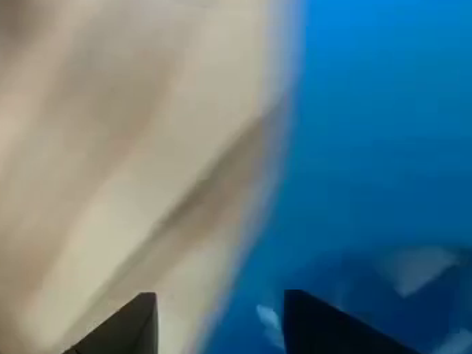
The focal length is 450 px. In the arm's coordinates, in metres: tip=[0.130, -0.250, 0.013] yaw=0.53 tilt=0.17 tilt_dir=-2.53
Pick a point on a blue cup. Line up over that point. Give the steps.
Blue cup: pixel (421, 188)
Where the gripper would land: (226, 266)
Gap right in the image ≈ 0.050 m
Gap up in the image ≈ 0.026 m
Image right, in the arm's axes = (cos(yaw), sin(yaw)) = (cos(0.53), sin(0.53)) = (0.863, 0.506)
Image up, in the arm's axes = (-sin(yaw), cos(yaw)) = (-0.506, 0.863)
Move = gap right × image right + gap up × image up = 0.050 × (0.863, 0.506) + 0.026 × (-0.506, 0.863) = (0.030, 0.048) m
Target = tip + move = (0.130, -0.250) + (0.030, 0.048) = (0.160, -0.202) m
Length of the move = √(0.030² + 0.048²) = 0.057 m
Lined up to begin with (within 0.02 m)? 0.057 ≥ 0.02, so no
